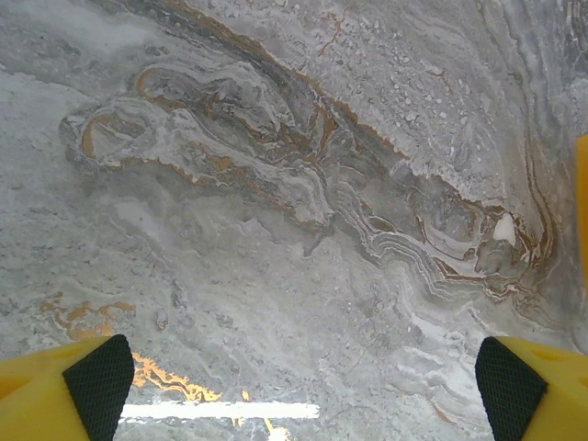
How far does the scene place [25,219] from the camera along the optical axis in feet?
0.364

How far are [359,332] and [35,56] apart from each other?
16.2cm

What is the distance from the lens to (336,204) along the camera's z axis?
161 mm

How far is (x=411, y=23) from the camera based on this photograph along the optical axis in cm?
17.5

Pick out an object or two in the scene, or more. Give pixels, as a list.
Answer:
- paper (582,212)

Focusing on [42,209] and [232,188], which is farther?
[232,188]

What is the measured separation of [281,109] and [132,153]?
6.0 cm

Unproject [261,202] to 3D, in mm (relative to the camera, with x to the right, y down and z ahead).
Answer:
(-15, -7, 145)

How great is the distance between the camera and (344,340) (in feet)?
0.547

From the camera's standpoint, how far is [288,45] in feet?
0.483

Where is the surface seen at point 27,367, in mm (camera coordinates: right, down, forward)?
(-56, 30, 73)

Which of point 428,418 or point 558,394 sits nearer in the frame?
point 558,394

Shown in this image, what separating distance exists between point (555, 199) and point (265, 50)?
213 millimetres

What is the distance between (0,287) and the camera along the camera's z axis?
4.29 inches

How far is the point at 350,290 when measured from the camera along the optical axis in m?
0.167

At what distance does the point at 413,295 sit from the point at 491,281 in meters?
0.061

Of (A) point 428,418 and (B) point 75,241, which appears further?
(A) point 428,418

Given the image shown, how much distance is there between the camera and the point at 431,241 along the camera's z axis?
0.616 feet
